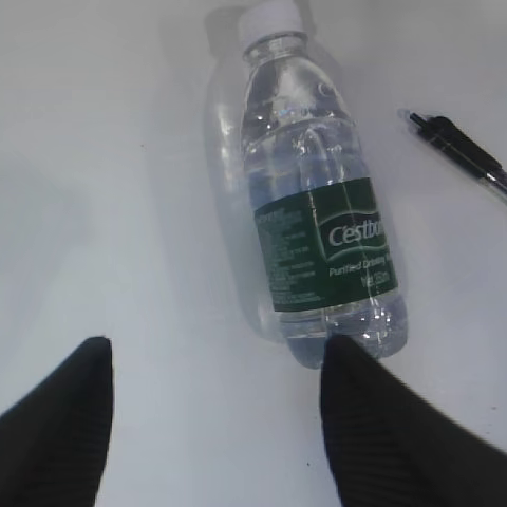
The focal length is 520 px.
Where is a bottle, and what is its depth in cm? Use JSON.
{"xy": [332, 280], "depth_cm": 23.2}
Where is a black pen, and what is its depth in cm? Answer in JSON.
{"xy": [437, 131], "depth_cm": 28.7}
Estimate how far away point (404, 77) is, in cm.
29.5
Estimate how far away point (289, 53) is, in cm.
25.0
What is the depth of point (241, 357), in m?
0.288
